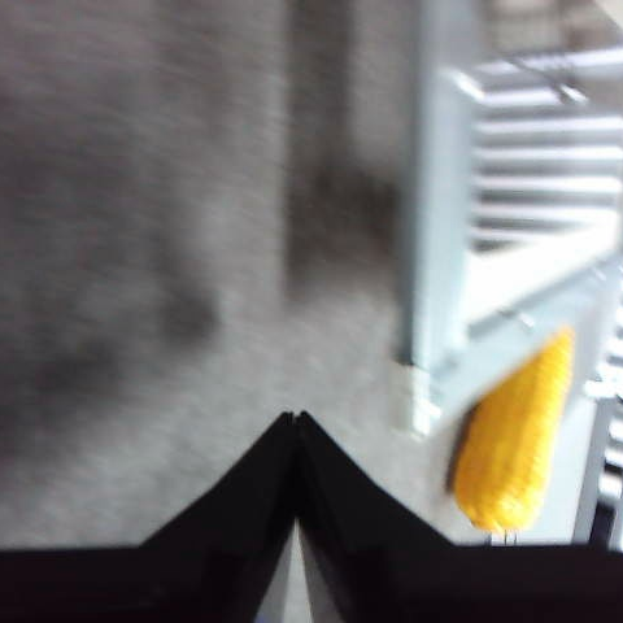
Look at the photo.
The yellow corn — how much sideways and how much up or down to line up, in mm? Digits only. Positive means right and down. (+101, +106)
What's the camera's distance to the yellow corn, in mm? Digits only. 292
